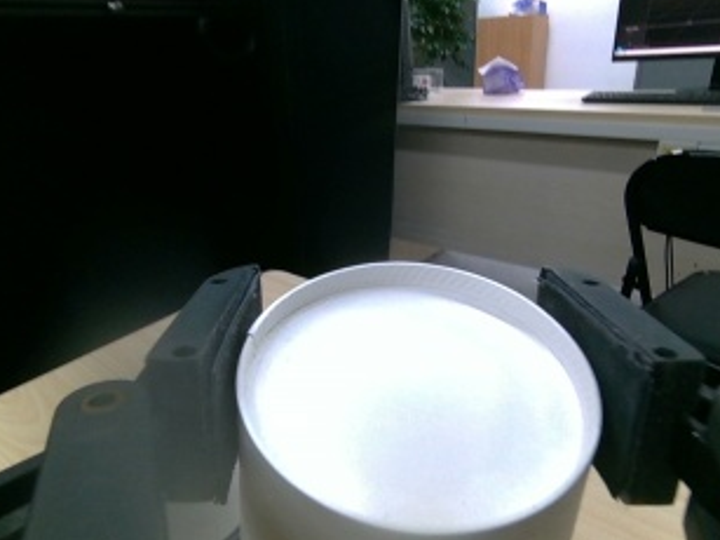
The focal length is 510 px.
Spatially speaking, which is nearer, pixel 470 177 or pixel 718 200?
pixel 718 200

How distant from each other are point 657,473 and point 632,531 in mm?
305

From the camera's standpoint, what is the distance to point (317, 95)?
1.294m

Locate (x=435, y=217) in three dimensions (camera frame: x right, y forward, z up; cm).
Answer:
(25.9, 177.2, 18.3)

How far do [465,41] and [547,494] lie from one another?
13.224 ft

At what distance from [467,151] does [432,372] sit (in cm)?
160.3

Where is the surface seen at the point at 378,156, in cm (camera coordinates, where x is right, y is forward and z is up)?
(5.2, 143.0, 31.8)

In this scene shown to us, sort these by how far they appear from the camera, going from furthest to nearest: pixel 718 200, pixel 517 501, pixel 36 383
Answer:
pixel 718 200, pixel 36 383, pixel 517 501

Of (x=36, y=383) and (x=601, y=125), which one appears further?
(x=601, y=125)

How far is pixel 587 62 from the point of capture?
307.5cm

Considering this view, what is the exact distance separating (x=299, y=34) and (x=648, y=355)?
1343 millimetres

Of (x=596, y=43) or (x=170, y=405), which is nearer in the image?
(x=170, y=405)

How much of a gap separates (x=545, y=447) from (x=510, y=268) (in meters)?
1.646

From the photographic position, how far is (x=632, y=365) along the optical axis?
73 mm

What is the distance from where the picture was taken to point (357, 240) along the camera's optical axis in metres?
1.476

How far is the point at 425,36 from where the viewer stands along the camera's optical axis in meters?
3.817

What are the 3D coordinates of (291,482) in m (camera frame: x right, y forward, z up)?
(-0.009, 0.064, -0.027)

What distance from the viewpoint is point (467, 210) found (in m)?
1.678

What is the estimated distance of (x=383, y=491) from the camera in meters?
0.066

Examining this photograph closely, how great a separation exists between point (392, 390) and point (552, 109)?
1.490 m

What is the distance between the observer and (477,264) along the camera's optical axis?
5.660ft

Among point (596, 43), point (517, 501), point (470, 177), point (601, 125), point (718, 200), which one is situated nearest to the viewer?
point (517, 501)

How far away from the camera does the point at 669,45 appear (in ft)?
4.771
